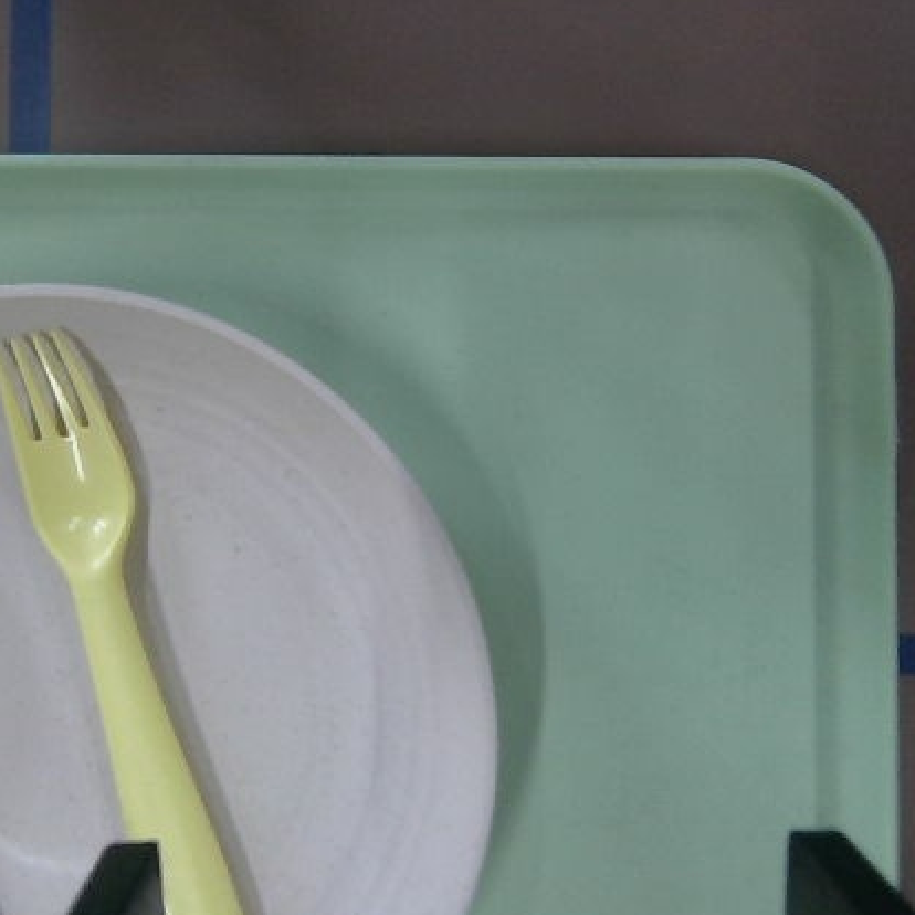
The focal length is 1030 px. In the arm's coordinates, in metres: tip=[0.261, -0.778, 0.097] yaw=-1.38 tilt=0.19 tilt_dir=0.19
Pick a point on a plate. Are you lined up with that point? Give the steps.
Plate: at (314, 633)
Spot straight below the gripper: (447, 769)
Error right in the image ≈ -0.031 m
Error up in the image ≈ 0.033 m
Image right, in the arm's axes = (cos(yaw), sin(yaw)) = (cos(-1.38), sin(-1.38)) = (0.190, -0.982)
Image up, in the arm's axes = (-sin(yaw), cos(yaw)) = (0.982, 0.190)
Move = error right × image right + error up × image up = -0.031 × (0.190, -0.982) + 0.033 × (0.982, 0.190) = (0.027, 0.037) m
Goal = tip + move = (0.261, -0.778) + (0.027, 0.037) = (0.288, -0.741) m
Distance to move = √(0.027² + 0.037²) = 0.046 m
Lined up (within 0.02 m)? 0.046 ≥ 0.02, so no
